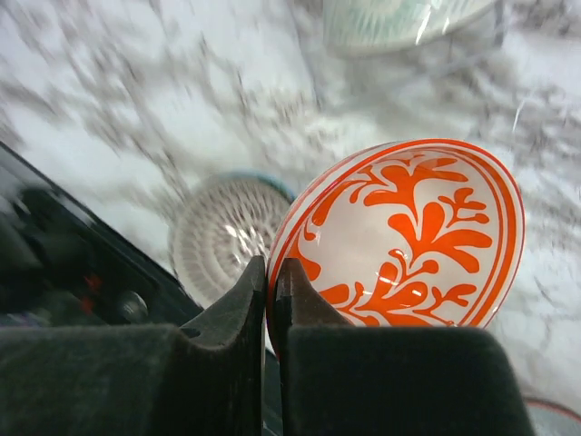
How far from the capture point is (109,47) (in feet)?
1.229

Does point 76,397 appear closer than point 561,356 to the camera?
Yes

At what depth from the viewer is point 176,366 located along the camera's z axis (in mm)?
33

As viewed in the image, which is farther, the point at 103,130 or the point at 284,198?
the point at 103,130

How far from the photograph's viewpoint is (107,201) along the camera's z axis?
0.383 metres

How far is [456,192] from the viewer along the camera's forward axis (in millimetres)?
158

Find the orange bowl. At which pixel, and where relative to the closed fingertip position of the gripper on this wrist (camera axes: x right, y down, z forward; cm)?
(408, 236), offset (6.0, -1.0, 1.4)

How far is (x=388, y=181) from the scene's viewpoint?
150 millimetres

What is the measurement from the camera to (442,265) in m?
0.166

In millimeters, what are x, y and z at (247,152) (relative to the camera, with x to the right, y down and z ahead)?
(-43, -65, 346)

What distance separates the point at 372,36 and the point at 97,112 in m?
0.292

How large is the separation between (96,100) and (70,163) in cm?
7.6

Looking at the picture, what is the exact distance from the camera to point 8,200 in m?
0.395

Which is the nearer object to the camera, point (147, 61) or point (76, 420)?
point (76, 420)

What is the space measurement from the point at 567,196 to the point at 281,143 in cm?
24.5

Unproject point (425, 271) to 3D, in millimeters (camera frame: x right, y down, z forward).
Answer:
(62, 24, 167)

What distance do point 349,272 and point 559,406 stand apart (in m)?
0.273

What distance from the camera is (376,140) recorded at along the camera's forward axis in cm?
31.9
